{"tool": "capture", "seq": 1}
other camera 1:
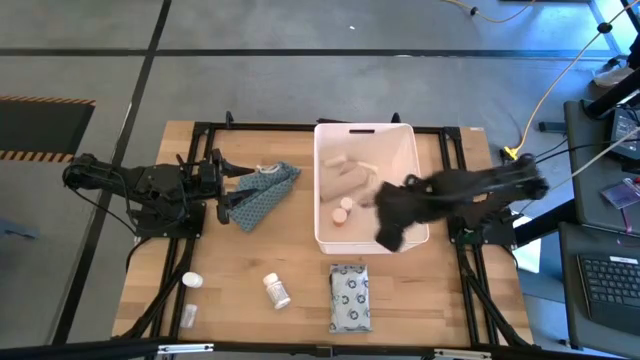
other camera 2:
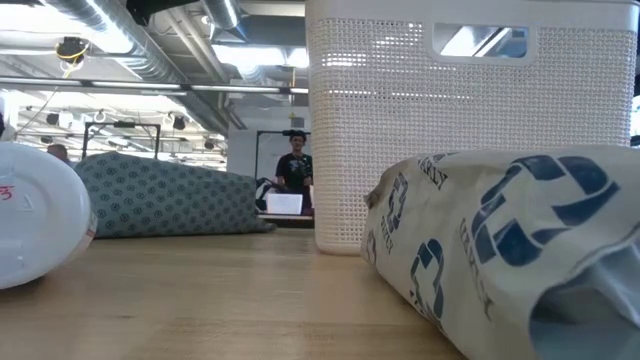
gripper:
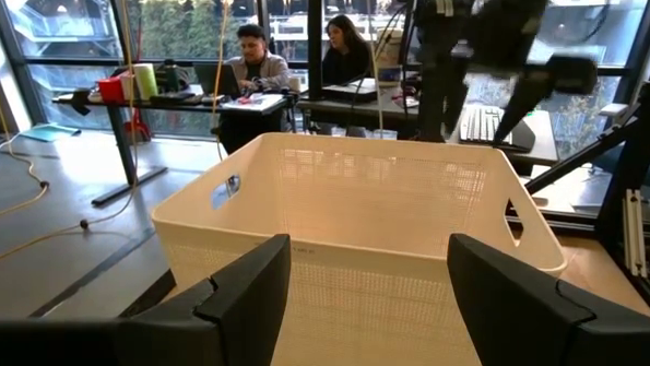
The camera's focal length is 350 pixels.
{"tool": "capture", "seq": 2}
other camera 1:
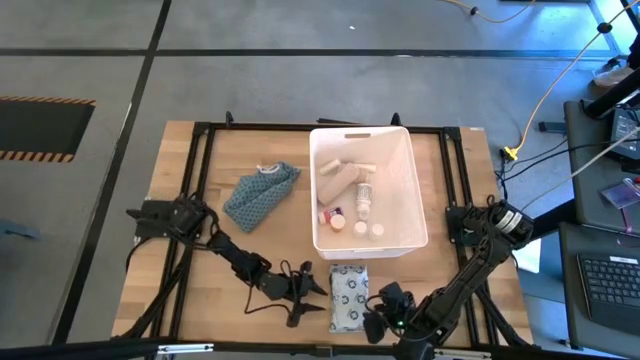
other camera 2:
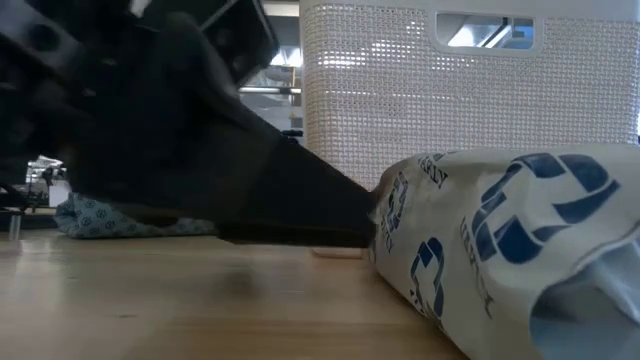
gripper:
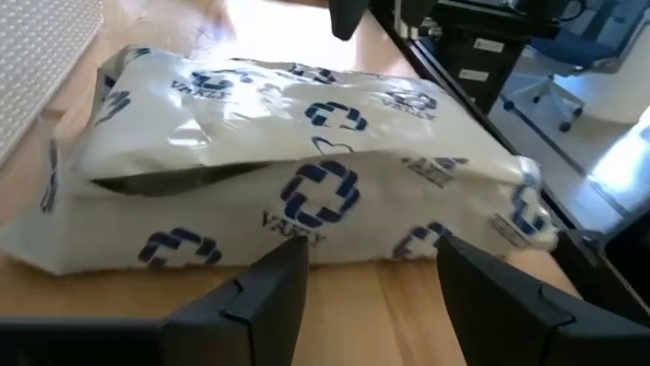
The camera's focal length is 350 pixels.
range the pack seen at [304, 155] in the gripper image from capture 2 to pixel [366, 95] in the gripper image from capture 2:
0.06 meters.
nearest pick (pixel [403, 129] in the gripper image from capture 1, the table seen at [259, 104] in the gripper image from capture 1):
Pixel [403, 129] in the gripper image from capture 1.
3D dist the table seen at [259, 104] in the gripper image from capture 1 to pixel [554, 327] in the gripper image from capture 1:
2.05 meters.
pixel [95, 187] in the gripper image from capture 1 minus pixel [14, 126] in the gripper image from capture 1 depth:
-0.93 meters.
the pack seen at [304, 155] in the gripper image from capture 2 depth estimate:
0.10 meters.
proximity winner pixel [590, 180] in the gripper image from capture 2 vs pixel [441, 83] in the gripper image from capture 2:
Pixel [441, 83] in the gripper image from capture 2.
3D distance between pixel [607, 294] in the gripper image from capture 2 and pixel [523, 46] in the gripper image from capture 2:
0.47 meters.
